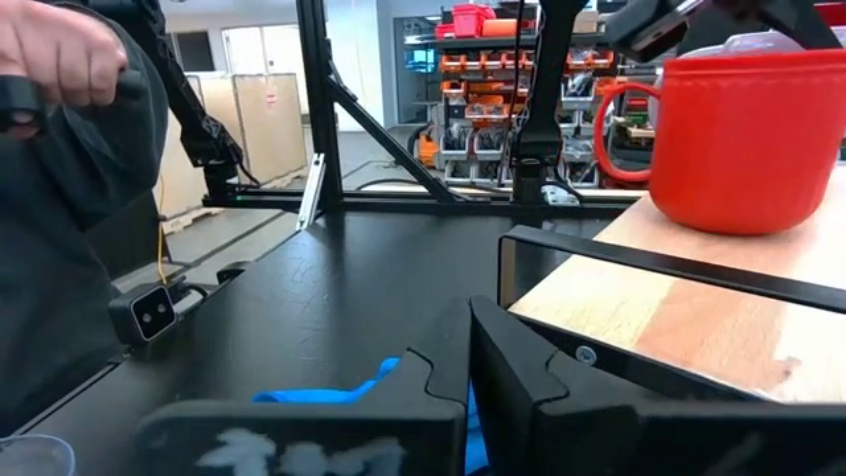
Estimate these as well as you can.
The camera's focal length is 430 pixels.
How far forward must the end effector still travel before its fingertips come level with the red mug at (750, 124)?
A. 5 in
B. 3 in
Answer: A
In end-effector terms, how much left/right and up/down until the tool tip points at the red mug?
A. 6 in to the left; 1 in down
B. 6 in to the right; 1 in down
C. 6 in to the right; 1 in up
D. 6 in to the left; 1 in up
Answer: C
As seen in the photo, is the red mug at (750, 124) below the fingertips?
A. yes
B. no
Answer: B
